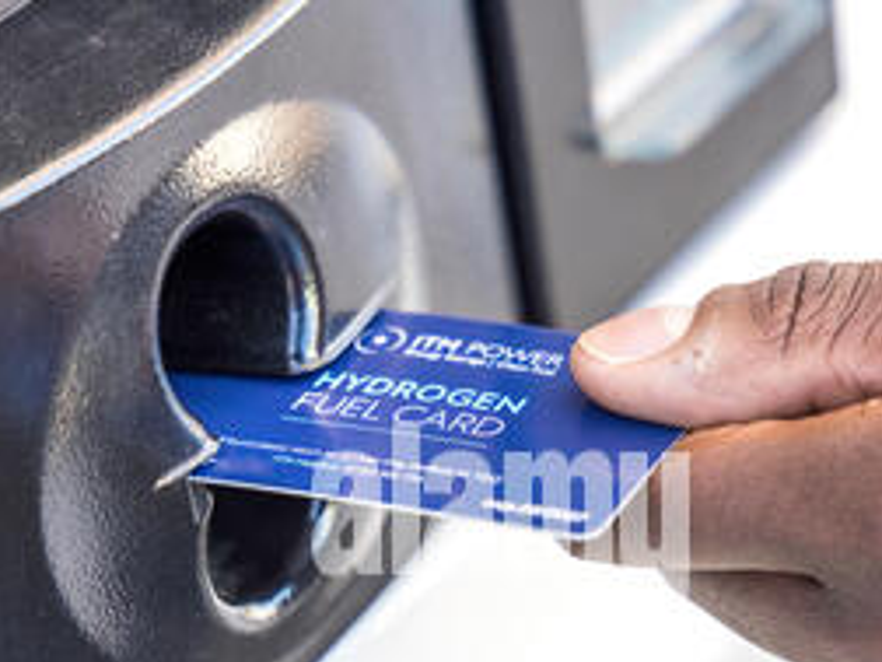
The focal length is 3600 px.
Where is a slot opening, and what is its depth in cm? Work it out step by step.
Position in the image: (246, 338)
Opposite edges: (225, 208), (267, 625)
Size in pixels = √((267 − 225)² + (625 − 208)²) = 419 px
Physical size ≈ 5.4 cm
Depth = focal length × physical size / size in pixels = 3600 × 5.4 / 419 = 46.4 cm
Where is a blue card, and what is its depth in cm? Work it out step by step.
Position in the image: (432, 429)
Opposite edges: (183, 404), (673, 443)
Size in pixels = √((673 − 183)² + (443 − 404)²) = 492 px
Physical size ≈ 6.0 cm
Depth = focal length × physical size / size in pixels = 3600 × 6.0 / 492 = 43.9 cm
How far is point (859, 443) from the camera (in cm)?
42.6
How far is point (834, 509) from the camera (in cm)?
42.7
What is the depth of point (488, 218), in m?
0.511
